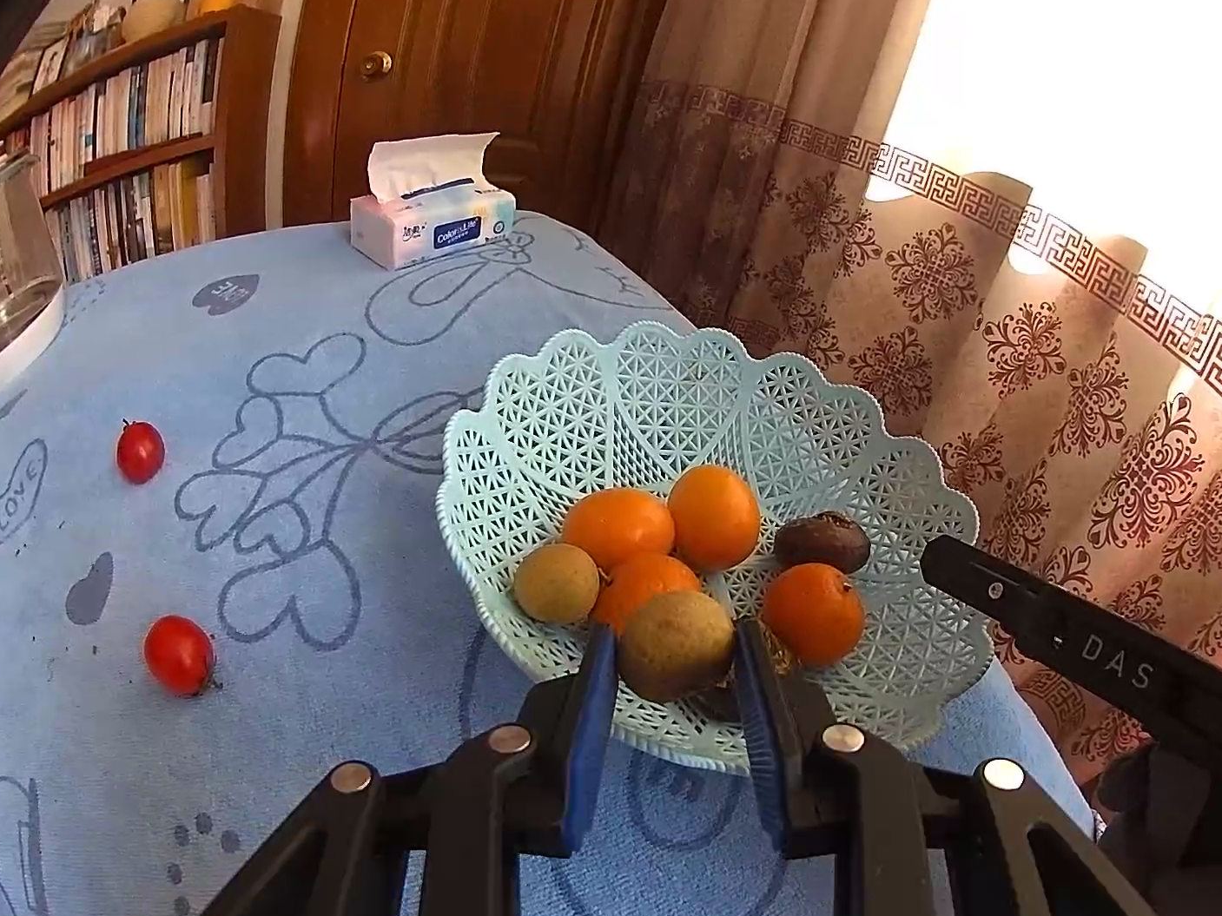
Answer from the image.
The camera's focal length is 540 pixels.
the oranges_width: 3 centimetres
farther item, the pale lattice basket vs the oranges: the pale lattice basket
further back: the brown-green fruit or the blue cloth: the blue cloth
